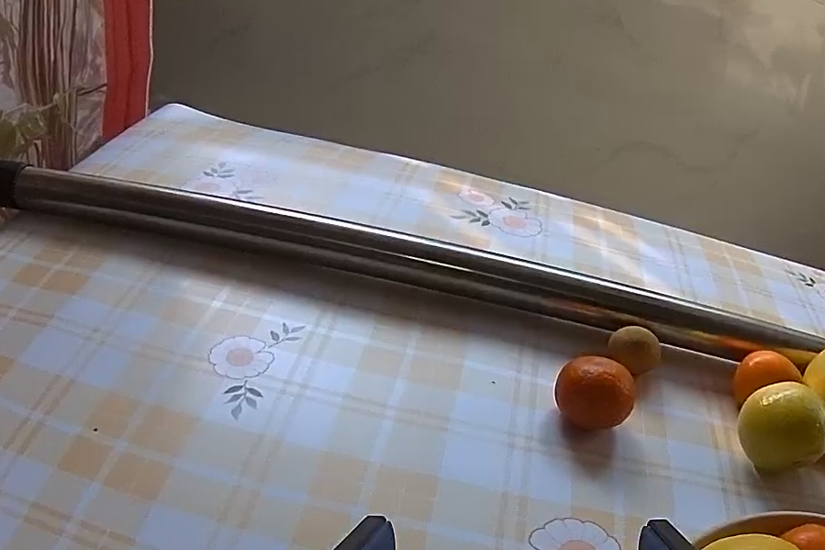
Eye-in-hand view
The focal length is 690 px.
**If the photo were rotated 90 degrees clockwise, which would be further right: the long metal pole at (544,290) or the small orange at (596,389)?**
The long metal pole

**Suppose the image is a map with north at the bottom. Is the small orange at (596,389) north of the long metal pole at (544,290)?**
Yes

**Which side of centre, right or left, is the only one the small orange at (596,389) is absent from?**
Left

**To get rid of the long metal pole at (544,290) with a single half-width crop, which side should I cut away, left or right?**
Right

